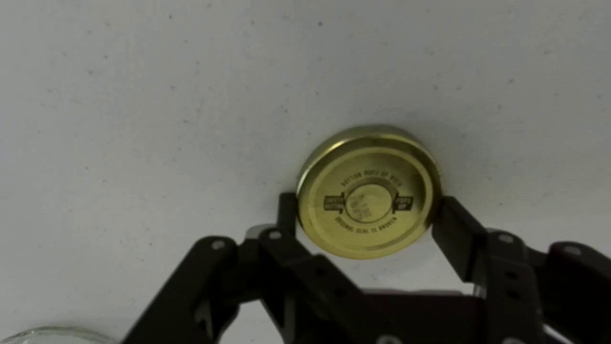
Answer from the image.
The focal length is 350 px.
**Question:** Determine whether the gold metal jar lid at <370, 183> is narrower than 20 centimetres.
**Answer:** Yes

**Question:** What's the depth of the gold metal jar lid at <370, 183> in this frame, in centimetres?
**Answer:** 15.4

